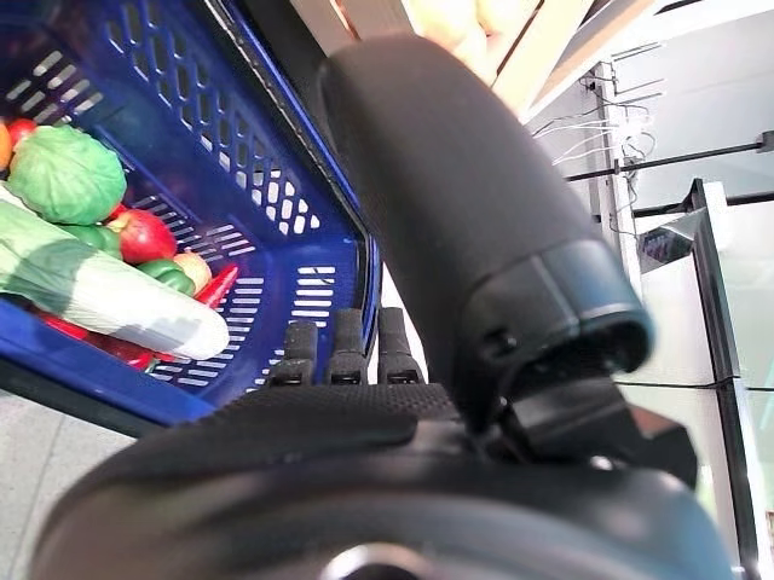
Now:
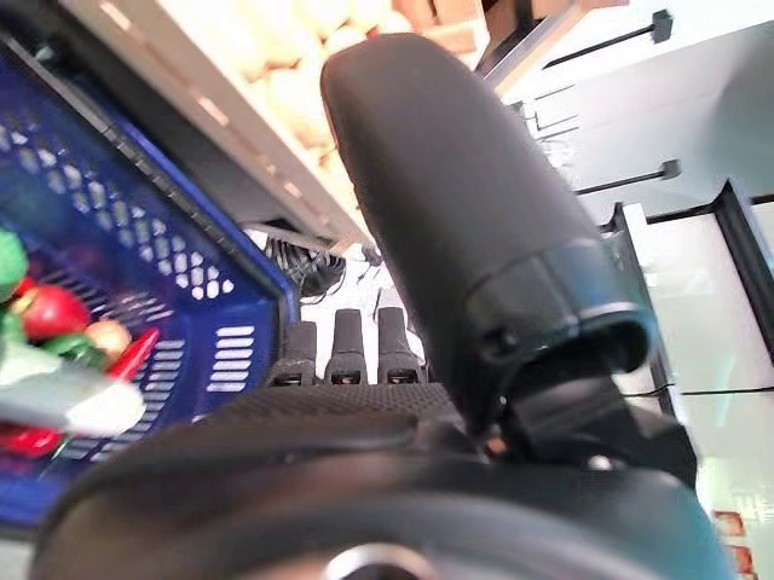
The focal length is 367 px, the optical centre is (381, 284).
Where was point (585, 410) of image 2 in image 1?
on the gripper
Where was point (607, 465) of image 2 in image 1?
on the gripper
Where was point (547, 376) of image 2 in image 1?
on the gripper
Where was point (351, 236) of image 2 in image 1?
hidden
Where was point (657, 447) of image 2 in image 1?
on the gripper
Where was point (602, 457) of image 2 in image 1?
on the gripper
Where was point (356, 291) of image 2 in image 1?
hidden
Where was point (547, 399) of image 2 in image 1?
on the gripper
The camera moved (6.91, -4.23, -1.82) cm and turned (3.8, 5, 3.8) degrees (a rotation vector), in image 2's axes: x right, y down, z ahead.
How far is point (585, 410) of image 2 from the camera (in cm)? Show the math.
Same point in image 1: it moves with the camera, so can't triangulate
Estimated depth ≈ 5.5 cm
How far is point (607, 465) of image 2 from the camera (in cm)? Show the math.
Same point in image 1: it moves with the camera, so can't triangulate
Estimated depth ≈ 5.5 cm
